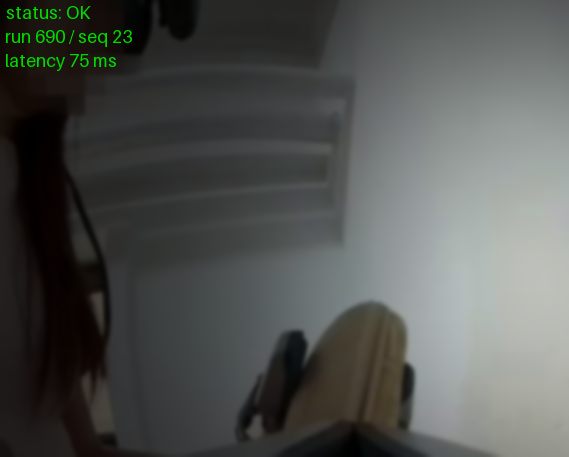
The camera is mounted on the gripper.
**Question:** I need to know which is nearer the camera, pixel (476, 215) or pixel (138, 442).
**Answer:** Pixel (476, 215)

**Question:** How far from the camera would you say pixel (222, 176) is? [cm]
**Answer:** 134.1 centimeters

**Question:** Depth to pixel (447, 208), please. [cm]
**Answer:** 52.2 centimeters

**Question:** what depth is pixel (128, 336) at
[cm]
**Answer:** 96.7 centimeters

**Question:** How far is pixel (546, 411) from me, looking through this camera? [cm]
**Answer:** 21.2 centimeters

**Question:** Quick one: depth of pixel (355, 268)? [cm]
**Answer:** 105.5 centimeters

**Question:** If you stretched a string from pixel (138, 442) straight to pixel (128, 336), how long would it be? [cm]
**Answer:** 41.9 centimeters

